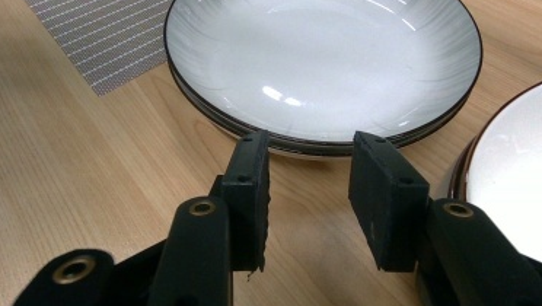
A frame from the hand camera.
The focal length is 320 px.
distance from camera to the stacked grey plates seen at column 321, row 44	21.1 cm
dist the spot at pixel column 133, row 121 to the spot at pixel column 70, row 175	4.4 cm
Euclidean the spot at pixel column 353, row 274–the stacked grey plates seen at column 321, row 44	14.5 cm
